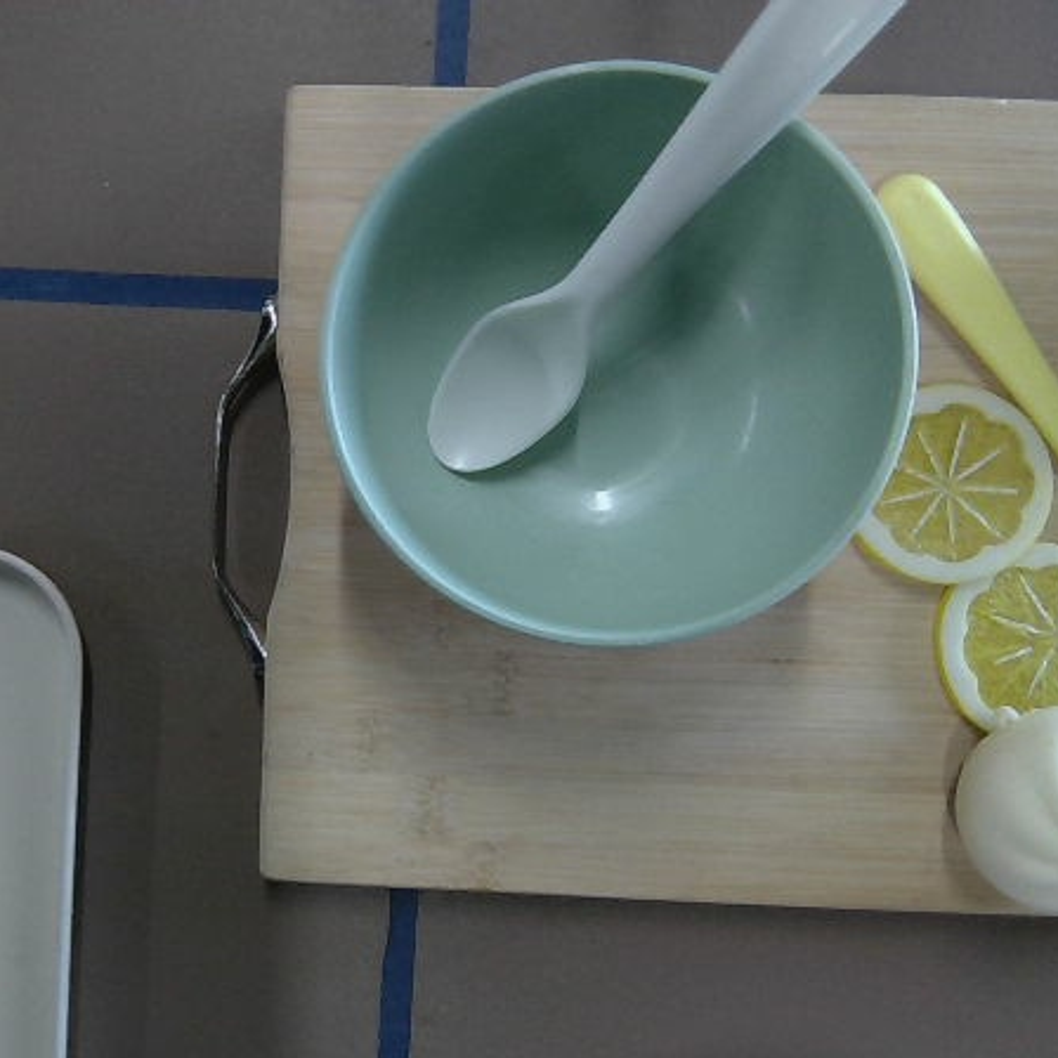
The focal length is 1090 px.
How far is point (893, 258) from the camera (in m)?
0.25
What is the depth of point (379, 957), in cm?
33.6
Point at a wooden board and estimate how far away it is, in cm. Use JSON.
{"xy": [766, 761], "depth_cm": 32.4}
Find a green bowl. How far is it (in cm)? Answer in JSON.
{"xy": [726, 449], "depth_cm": 29.4}
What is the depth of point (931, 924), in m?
0.33
